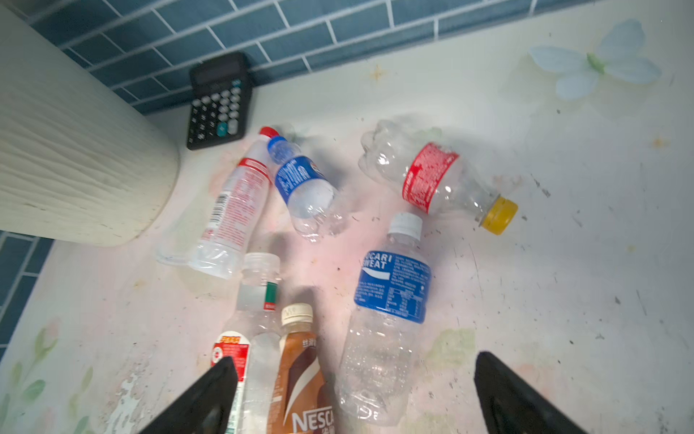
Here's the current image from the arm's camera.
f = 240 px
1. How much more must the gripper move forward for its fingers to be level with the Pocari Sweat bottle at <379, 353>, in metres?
approximately 0.076 m
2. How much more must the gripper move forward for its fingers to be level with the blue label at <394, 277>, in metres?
approximately 0.098 m
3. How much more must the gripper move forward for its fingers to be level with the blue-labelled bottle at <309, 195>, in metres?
approximately 0.182 m
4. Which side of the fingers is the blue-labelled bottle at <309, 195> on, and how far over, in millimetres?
left by 43 mm
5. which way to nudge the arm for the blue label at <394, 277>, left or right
right
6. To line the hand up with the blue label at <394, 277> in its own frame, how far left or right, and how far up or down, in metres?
right by 0.035 m, then down by 0.036 m
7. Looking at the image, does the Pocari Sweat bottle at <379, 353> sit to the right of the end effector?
yes
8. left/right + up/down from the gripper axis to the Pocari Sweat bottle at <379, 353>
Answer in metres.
right by 0.024 m, then down by 0.092 m
